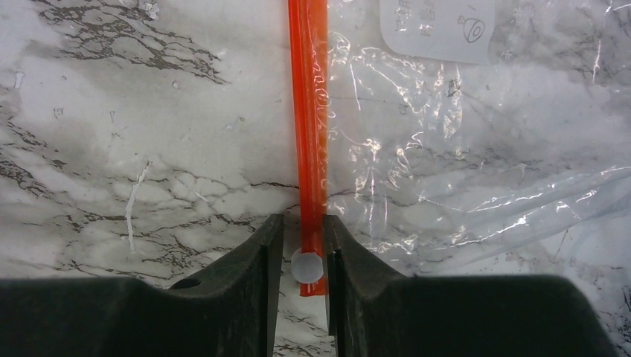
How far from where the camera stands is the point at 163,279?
15.3 centimetres

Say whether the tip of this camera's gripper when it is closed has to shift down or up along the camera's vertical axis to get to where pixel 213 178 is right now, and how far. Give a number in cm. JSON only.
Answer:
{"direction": "up", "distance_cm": 1.9}

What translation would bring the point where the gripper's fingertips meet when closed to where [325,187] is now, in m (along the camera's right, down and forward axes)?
(0.010, -0.015, 0.002)

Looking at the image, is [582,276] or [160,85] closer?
[160,85]

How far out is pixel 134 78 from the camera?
0.130 meters

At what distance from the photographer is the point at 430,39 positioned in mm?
141

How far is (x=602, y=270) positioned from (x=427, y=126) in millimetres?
144

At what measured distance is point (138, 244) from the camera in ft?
0.484

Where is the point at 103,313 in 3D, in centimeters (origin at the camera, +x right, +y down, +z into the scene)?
(-2.1, 1.3, 3.2)

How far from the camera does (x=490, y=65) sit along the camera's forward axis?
147mm

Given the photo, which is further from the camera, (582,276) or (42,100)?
(582,276)

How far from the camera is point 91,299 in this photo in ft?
0.107

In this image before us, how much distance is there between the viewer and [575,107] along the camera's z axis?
6.23 inches

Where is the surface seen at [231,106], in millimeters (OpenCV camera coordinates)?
(-37, -32, 138)

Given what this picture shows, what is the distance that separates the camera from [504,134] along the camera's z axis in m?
0.157

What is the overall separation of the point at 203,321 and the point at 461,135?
0.143 metres

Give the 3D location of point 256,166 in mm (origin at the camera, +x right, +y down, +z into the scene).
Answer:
(-28, -6, 146)

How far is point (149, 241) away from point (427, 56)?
15.1 cm

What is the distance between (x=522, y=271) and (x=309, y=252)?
12.3 cm

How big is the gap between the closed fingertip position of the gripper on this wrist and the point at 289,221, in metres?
0.008

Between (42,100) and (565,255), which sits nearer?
(42,100)

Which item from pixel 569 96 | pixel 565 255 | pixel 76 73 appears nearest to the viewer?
pixel 76 73

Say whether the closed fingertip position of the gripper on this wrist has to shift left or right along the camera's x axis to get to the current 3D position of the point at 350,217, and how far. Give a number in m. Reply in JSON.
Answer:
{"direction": "right", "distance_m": 0.023}

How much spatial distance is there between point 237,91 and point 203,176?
0.041m

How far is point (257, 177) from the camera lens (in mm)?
147

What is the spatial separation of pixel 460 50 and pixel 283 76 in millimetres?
80

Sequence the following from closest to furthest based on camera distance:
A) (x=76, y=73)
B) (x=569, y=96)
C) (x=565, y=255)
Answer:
1. (x=76, y=73)
2. (x=569, y=96)
3. (x=565, y=255)
